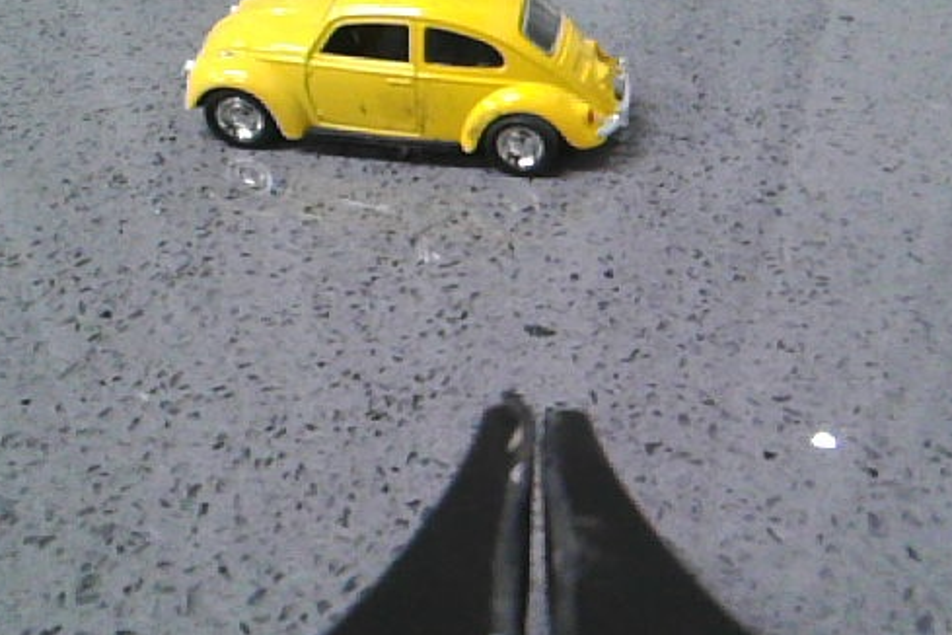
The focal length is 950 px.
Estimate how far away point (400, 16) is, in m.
0.219
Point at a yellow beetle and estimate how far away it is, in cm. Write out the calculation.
Pixel: (409, 63)
Edge pixels: (206, 35), (630, 79)
Size in pixels = √((630 - 206)² + (79 - 35)²) = 426 px
Real size ≈ 10.7 cm
Distance = focal length · real size / size in pixels = 950 · 10.7 / 426 = 23.9 cm
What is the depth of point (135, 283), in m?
0.198
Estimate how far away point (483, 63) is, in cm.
22.2
